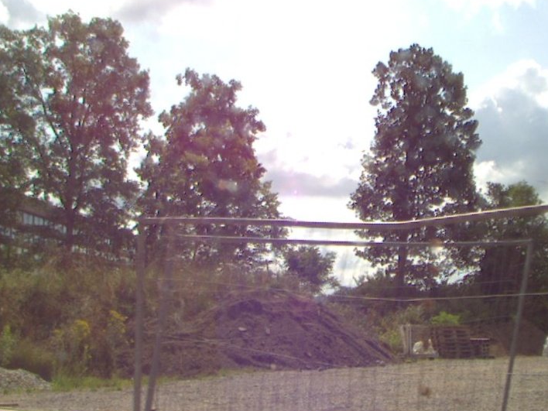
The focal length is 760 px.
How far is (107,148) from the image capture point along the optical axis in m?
65.5

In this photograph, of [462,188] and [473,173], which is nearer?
[462,188]

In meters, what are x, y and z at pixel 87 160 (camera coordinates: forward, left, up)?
(67.36, 16.09, 3.61)

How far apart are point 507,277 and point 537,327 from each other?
10.2m

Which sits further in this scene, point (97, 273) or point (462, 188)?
point (462, 188)

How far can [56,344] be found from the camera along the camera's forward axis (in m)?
17.8

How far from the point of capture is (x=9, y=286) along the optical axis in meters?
19.5

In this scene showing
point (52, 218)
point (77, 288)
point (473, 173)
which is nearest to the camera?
point (77, 288)

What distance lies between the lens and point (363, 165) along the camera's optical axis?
6169 cm

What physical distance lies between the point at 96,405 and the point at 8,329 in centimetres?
623

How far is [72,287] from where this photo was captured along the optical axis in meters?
20.2

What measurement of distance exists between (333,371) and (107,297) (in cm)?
638

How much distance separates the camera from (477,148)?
6041cm

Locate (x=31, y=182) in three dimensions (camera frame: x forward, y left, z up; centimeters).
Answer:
(6067, 1890, 163)

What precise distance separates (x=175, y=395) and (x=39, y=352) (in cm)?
567

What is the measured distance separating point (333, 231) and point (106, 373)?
15089 millimetres

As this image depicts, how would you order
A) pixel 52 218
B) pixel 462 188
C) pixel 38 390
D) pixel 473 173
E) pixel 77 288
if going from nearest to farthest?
pixel 38 390 → pixel 77 288 → pixel 462 188 → pixel 473 173 → pixel 52 218

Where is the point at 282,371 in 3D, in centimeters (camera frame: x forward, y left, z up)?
(1820, -22, -390)

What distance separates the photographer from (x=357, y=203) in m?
60.2

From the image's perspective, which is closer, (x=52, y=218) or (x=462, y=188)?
(x=462, y=188)

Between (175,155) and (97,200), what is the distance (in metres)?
8.10

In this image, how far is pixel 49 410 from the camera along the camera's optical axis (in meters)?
10.6

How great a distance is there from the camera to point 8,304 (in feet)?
61.5
